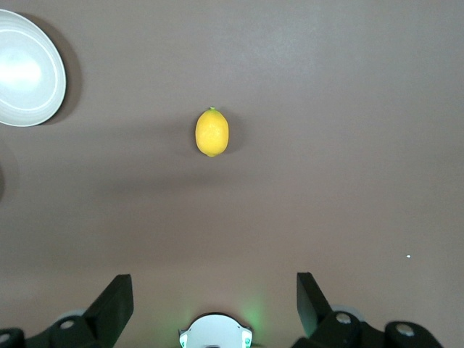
What's the end-effector-frame vertical offset between the gripper's line and the lemon?
=> Up: 9.9 cm
teleop check: sideways distance from claw to the lemon?
=> Left: 2.4 cm
How much reach is still needed along the approach axis to get level with the lemon?
=> Around 34.7 cm
